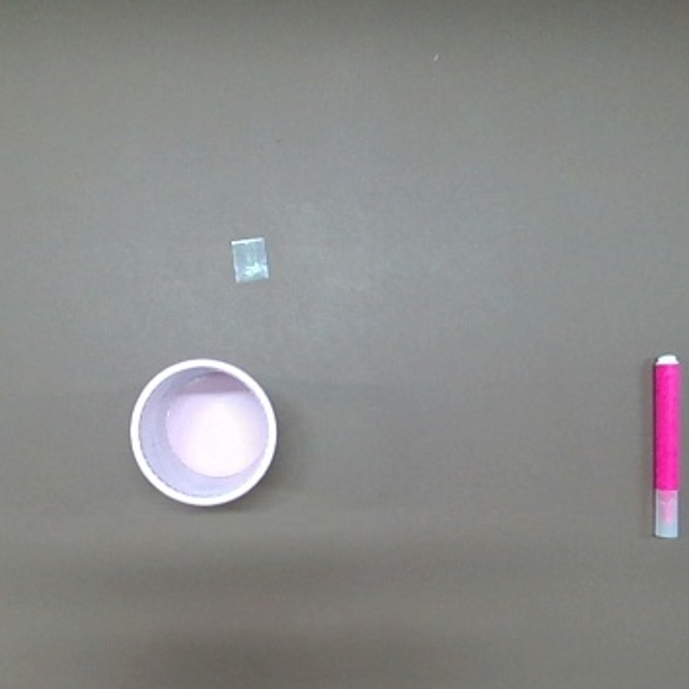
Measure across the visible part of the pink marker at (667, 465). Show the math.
True size ~ 13.1 cm
Edge pixels: (667, 355), (667, 538)
Apparent size = 538 - 355 = 183 px
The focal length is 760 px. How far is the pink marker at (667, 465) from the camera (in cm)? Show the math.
Distance from the camera = focal length * true size / apparent size = 760 * 13.1 / 183 = 54.4 cm
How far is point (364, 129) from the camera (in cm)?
51.7
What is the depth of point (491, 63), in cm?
50.8
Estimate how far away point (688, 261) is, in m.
0.521
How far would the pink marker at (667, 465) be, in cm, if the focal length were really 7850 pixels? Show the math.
Distance from the camera = focal length * true size / apparent size = 7850 * 13.1 / 183 = 561.9 cm
